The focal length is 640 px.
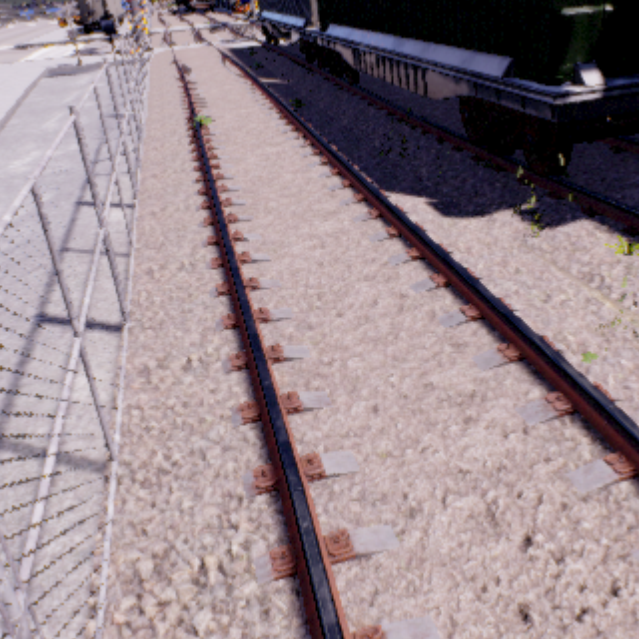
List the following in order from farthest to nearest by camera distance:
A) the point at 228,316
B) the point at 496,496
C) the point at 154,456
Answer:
the point at 228,316 > the point at 154,456 > the point at 496,496

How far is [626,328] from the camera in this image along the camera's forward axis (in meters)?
4.99

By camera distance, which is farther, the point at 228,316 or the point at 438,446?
the point at 228,316

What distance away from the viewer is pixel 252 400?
191 inches

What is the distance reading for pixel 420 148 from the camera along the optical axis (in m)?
11.0

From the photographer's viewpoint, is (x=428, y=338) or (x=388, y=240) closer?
(x=428, y=338)

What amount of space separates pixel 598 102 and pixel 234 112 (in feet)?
33.4

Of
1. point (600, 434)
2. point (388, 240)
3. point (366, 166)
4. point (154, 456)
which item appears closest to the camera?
point (600, 434)

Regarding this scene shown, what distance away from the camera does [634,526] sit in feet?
11.7

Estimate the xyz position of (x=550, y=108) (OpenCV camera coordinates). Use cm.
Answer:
(282, -258, 746)

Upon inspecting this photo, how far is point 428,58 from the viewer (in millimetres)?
10456

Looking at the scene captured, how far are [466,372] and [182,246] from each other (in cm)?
433

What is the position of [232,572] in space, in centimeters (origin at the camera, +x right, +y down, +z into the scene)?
(-46, 135, 362)

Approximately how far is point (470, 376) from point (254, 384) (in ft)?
5.49

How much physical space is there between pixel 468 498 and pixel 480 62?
7032mm

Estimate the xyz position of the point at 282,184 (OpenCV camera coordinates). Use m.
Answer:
(-0.56, -2.13, 9.86)

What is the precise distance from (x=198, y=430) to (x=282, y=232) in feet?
12.5

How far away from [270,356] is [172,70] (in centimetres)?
2213

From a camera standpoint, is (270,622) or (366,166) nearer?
(270,622)

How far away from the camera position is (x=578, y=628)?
311 cm

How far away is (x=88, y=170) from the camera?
18.6 feet

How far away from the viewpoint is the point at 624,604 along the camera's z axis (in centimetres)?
318

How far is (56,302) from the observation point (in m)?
7.26
